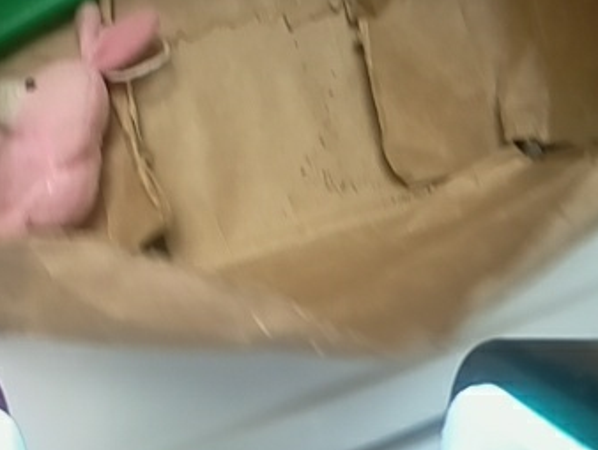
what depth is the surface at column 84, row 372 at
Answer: Approx. 226mm
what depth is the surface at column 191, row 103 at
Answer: Approx. 236mm
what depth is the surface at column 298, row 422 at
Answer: Approx. 241mm
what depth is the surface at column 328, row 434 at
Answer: Approx. 243mm
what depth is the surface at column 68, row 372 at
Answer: Approx. 225mm
